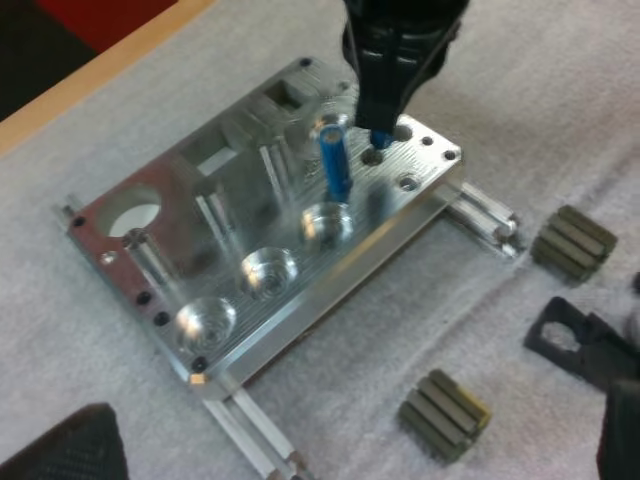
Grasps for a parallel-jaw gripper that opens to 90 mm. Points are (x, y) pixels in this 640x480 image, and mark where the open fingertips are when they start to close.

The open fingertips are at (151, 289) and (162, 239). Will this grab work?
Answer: Yes

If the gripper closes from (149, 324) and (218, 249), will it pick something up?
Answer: No

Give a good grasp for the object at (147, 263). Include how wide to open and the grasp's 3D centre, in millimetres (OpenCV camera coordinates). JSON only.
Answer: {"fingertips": [[126, 268], [183, 260]], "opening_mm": 38, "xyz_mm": [-115, 8, 397]}

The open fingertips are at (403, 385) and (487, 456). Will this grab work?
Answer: Yes

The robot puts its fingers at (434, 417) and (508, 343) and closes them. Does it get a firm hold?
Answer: No

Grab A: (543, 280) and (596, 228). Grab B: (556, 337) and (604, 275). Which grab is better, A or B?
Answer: A

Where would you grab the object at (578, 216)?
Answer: [[528, 230], [617, 280]]

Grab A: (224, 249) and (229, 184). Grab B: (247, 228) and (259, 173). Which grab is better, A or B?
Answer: A

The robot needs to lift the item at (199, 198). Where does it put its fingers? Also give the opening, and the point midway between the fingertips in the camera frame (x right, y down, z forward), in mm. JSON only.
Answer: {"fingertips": [[194, 230], [247, 202]], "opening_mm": 40, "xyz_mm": [-75, -24, 409]}

